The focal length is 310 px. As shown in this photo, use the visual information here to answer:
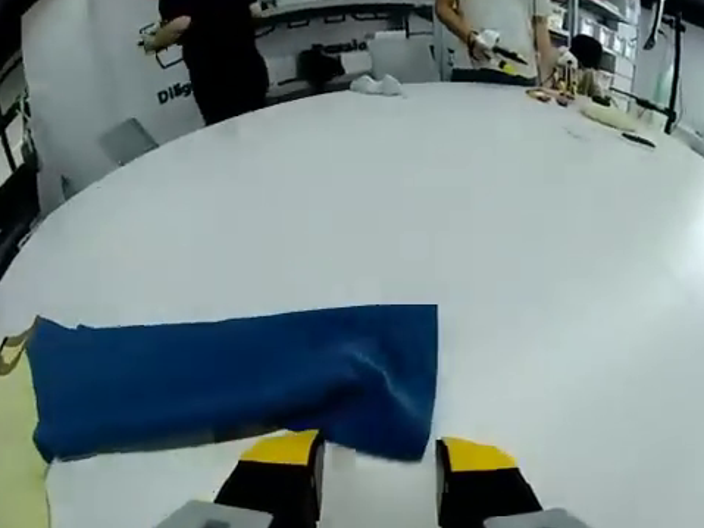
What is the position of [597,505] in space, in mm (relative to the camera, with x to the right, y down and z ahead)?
(112, 108, 74)

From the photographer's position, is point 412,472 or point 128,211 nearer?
point 412,472

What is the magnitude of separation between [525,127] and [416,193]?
368 mm

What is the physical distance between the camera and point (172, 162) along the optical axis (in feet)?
1.884

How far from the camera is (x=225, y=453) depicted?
0.127 meters

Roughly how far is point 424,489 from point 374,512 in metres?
0.024

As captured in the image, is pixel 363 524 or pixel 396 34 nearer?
pixel 363 524

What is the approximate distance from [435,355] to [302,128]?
528 mm

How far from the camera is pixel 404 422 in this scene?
0.124 meters

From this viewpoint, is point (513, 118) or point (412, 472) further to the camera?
point (513, 118)

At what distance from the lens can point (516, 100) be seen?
68.6cm

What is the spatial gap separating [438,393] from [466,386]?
0.015 m

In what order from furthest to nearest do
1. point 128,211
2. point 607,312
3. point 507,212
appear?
point 128,211, point 507,212, point 607,312

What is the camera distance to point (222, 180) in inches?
16.03

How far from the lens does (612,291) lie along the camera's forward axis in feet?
0.554

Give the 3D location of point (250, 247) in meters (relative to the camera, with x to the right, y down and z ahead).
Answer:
(-0.089, -0.015, 0.261)

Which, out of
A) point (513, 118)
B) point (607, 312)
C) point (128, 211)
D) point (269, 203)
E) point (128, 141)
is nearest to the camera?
point (607, 312)

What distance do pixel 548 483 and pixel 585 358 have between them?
7.9 cm

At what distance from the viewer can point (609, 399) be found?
0.114 m

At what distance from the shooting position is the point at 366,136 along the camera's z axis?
458 millimetres

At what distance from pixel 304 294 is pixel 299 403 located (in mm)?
84

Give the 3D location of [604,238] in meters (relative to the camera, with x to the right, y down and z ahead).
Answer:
(0.229, -0.030, 0.214)

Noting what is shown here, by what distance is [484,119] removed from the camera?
50.7 centimetres
